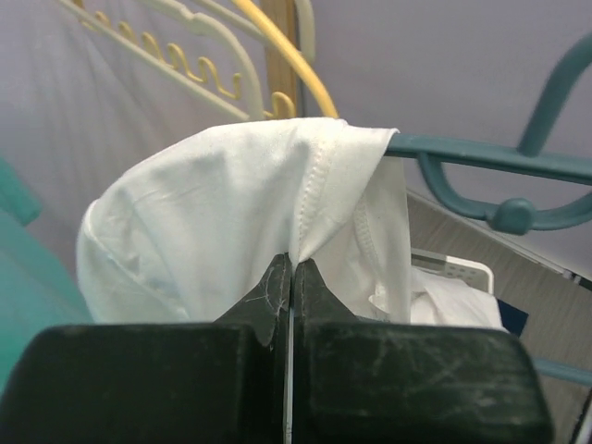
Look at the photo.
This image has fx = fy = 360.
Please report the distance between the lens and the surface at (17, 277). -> 0.305 m
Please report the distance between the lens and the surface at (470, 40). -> 0.528 m
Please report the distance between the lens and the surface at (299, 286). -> 0.109 m
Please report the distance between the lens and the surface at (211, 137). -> 0.139 m
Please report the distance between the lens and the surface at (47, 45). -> 0.455 m
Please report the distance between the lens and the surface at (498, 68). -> 0.527 m
